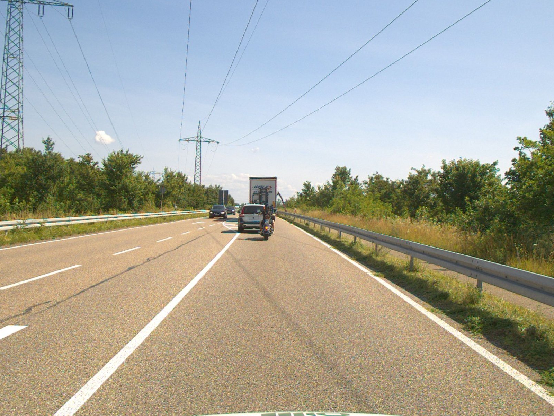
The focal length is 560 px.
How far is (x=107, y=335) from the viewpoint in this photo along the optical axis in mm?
6567

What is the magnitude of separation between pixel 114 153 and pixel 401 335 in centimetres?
4861

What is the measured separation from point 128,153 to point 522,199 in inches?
1673

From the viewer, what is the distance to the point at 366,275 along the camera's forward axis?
1253 cm

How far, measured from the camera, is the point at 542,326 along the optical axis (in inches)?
260

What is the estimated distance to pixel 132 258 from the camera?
621 inches

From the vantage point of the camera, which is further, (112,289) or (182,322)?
(112,289)

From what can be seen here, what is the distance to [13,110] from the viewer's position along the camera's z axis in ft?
232

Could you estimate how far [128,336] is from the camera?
6.49 metres

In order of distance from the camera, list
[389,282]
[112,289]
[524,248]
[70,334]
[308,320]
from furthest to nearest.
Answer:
[524,248] > [389,282] > [112,289] > [308,320] > [70,334]

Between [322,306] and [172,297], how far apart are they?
2.51 meters

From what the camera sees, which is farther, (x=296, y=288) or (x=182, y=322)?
(x=296, y=288)

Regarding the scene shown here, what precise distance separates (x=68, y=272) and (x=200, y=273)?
290cm

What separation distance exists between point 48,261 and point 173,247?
5839 millimetres

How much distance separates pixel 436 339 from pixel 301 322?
173 cm

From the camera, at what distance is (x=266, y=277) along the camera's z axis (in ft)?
39.1

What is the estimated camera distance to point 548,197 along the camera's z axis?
54.5 feet

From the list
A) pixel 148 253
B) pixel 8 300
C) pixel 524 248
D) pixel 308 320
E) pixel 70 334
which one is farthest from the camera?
pixel 148 253

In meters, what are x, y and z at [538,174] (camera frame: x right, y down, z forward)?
(8.18, -0.99, 17.52)

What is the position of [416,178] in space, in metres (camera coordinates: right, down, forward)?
(13.59, -2.76, 54.58)

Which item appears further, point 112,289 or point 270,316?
point 112,289

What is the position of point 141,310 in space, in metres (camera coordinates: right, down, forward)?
(-1.93, 1.39, 7.97)

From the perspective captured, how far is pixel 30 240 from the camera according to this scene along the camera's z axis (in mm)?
20594
